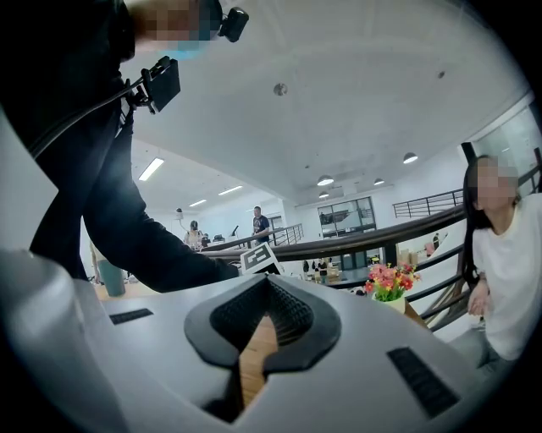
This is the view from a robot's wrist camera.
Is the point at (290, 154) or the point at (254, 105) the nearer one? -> point at (254, 105)
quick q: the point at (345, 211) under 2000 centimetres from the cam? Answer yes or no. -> yes
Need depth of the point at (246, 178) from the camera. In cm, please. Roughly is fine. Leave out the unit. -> 255
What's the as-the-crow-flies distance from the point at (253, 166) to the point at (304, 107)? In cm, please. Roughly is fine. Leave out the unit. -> 178
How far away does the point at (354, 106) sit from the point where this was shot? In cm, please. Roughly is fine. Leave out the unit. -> 223
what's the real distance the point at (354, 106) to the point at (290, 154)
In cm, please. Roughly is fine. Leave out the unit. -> 230
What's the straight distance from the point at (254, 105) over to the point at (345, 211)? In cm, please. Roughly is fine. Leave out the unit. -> 670
